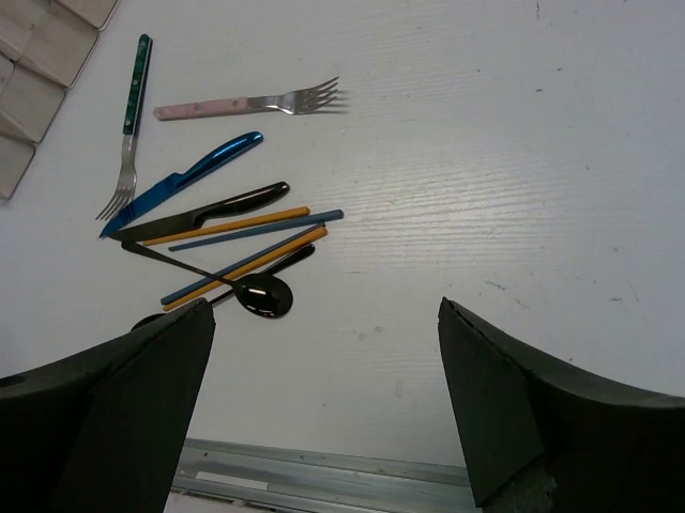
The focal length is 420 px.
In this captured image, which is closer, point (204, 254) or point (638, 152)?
point (638, 152)

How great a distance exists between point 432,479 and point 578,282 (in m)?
0.19

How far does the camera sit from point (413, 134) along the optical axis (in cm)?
36.1

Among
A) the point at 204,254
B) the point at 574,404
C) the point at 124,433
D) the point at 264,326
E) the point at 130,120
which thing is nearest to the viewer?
the point at 574,404

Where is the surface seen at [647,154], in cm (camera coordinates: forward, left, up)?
(30.5, -22.4, 8.0)

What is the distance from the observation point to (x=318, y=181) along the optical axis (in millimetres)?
385

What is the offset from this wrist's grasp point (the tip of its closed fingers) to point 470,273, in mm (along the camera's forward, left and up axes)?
(186, -109, 8)

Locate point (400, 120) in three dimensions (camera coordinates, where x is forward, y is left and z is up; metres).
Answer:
(0.366, -0.051, 0.125)

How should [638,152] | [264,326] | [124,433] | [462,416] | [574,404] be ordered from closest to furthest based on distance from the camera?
1. [574,404]
2. [124,433]
3. [462,416]
4. [638,152]
5. [264,326]

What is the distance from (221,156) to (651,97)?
368 millimetres

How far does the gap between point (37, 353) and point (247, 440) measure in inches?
11.12

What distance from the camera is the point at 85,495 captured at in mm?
78

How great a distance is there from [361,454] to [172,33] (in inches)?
18.55

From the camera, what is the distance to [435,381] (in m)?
0.34

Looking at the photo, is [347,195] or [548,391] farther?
[347,195]

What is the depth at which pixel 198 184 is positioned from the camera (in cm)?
42.5

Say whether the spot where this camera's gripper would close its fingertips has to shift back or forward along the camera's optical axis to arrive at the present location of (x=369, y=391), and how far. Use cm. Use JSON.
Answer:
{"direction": "forward", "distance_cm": 20.4}

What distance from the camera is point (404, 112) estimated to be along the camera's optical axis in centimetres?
36.6

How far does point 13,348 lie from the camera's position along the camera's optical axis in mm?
486

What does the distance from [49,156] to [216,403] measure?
1.187ft

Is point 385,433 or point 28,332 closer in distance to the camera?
point 385,433

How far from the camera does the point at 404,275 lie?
0.35 meters

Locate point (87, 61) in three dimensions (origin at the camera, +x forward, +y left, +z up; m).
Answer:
(0.488, 0.301, 0.238)

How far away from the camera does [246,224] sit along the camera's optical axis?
40.1cm

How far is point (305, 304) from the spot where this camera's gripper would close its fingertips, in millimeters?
231

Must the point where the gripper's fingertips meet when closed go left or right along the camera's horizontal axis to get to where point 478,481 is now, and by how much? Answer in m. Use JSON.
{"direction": "right", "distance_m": 0.042}

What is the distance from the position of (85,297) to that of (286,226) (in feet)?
0.83
